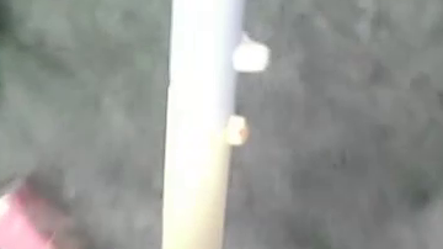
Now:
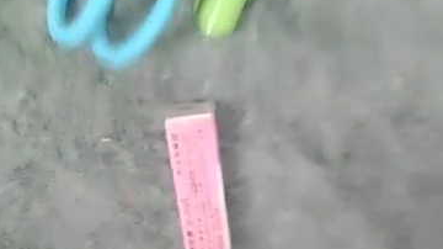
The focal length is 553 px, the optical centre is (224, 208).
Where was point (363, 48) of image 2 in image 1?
[149, 54]
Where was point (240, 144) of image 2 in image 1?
[77, 212]
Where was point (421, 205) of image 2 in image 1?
[312, 198]
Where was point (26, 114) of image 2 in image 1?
out of view
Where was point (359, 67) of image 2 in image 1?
[156, 75]
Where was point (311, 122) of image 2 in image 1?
[138, 157]
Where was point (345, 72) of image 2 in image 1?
[143, 88]
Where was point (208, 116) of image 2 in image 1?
[0, 200]
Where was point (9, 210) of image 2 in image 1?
out of view
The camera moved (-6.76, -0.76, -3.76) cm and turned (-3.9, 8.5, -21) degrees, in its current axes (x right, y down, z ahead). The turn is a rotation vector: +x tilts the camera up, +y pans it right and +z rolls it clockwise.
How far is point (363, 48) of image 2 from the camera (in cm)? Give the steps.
Match in image 1: (149, 54)
Lens distortion: small
Corrected for the turn = (149, 54) rotated by (3.9, -8.5, 21) degrees = (133, -24)
Shift in x = 133 - 363 = -230 px
Pixels from centre = 133 - 224 = -91 px
Depth = (focal length * move right - pixels from centre * move ahead) / shift = (553 * (-6.76) - (-91) * (-3.76)) / (-230) = (-3738.28 - 342.16) / (-230) = -4080.44 / (-230) = 17.7 cm
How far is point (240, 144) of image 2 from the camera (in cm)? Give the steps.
Match in image 1: (77, 212)
Lens distortion: small
Corrected for the turn = (77, 212) rotated by (3.9, -8.5, 21) degrees = (2, 103)
Shift in x = 2 - 240 = -238 px
Pixels from centre = 2 - 224 = -222 px
Depth = (focal length * move right - pixels from centre * move ahead) / shift = (553 * (-6.76) - (-222) * (-3.76)) / (-238) = (-3738.28 - 834.72) / (-238) = -4573 / (-238) = 19.2 cm
